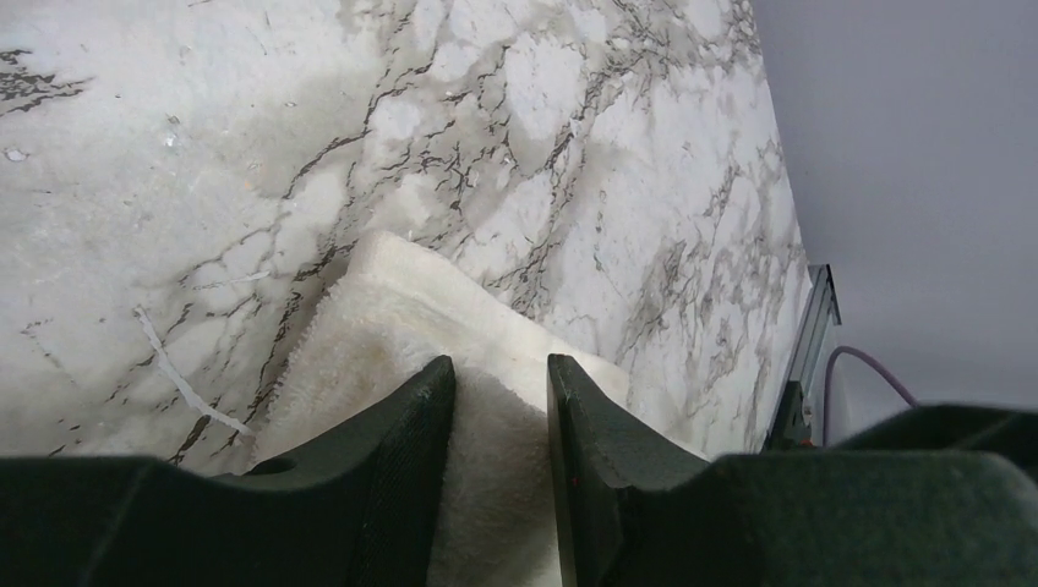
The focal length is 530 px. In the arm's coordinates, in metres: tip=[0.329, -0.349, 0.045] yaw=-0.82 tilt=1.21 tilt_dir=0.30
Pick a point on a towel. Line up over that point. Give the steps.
Towel: pixel (405, 312)
Where the gripper would land: (494, 366)
Gap right in the picture ≈ -0.017 m
Gap up in the picture ≈ 0.015 m
Picture right, in the arm's axes = (cos(yaw), sin(yaw)) = (cos(-0.82), sin(-0.82)) = (0.682, -0.731)
Picture up, in the arm's axes = (-sin(yaw), cos(yaw)) = (0.731, 0.682)
Move = gap right × picture right + gap up × picture up = -0.017 × (0.682, -0.731) + 0.015 × (0.731, 0.682) = (-0.001, 0.023) m
Target = tip + move = (0.329, -0.349) + (-0.001, 0.023) = (0.328, -0.326) m
Distance to move = √((-0.001)² + 0.023²) = 0.023 m
Already lined up (within 0.02 m)? 0.023 ≥ 0.02, so no
